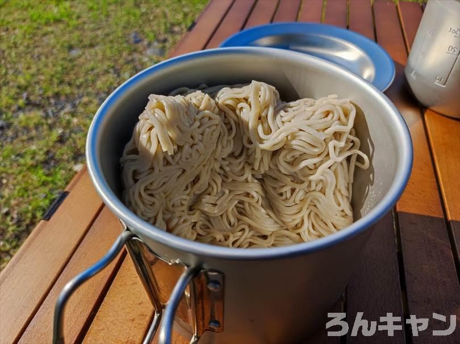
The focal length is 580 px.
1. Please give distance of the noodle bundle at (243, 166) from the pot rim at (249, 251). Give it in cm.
It's about 9.3 centimetres.
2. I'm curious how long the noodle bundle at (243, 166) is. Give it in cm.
11.9 centimetres, roughly.
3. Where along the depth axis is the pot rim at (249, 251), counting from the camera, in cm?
It's roughly 20.0 centimetres from the lens.
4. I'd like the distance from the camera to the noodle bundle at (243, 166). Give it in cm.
28.9 centimetres.
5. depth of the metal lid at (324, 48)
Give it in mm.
The camera is 424 millimetres from the metal lid at (324, 48).
